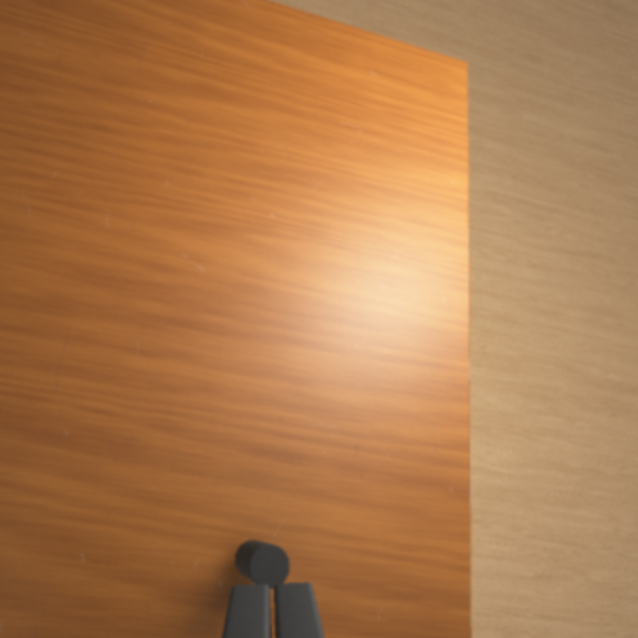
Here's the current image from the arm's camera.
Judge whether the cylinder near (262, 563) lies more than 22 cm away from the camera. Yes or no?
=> yes
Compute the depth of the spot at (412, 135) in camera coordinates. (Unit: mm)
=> 548 mm
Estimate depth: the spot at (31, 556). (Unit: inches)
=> 12.4 in
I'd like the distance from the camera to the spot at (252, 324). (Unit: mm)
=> 421 mm
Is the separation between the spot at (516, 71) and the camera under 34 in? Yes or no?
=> no
